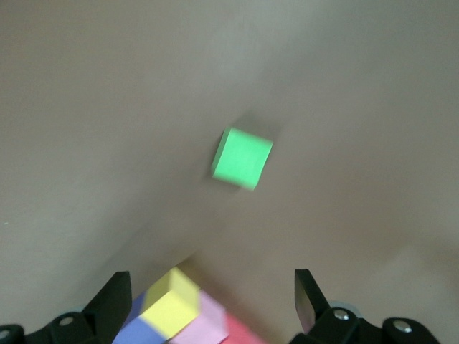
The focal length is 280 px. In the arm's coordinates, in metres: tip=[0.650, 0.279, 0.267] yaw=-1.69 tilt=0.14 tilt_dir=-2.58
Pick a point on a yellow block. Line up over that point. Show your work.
Yellow block: pixel (171, 301)
Spot straight below the gripper: (206, 173)
Offset right in the image ≈ -0.057 m
Offset up in the image ≈ -0.175 m
Image right, in the arm's axes = (cos(yaw), sin(yaw)) = (cos(-1.69), sin(-1.69)) = (-0.119, -0.993)
Image up, in the arm's axes = (-sin(yaw), cos(yaw)) = (0.993, -0.119)
Move = offset right × image right + offset up × image up = -0.057 × (-0.119, -0.993) + (-0.175) × (0.993, -0.119) = (-0.167, 0.077) m
Goal = tip + move = (0.650, 0.279) + (-0.167, 0.077) = (0.483, 0.356) m
Length of the move = √((-0.167)² + 0.077²) = 0.184 m
Lined up to begin with (within 0.02 m)? 0.184 ≥ 0.02, so no
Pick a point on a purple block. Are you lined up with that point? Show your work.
Purple block: pixel (208, 329)
Spot straight below the gripper: (206, 173)
Offset right in the image ≈ -0.004 m
Offset up in the image ≈ -0.233 m
Image right, in the arm's axes = (cos(yaw), sin(yaw)) = (cos(-1.69), sin(-1.69)) = (-0.119, -0.993)
Image up, in the arm's axes = (-sin(yaw), cos(yaw)) = (0.993, -0.119)
Move = offset right × image right + offset up × image up = -0.004 × (-0.119, -0.993) + (-0.233) × (0.993, -0.119) = (-0.231, 0.032) m
Goal = tip + move = (0.650, 0.279) + (-0.231, 0.032) = (0.419, 0.311) m
Length of the move = √((-0.231)² + 0.032²) = 0.233 m
Lined up (within 0.02 m)? 0.233 ≥ 0.02, so no
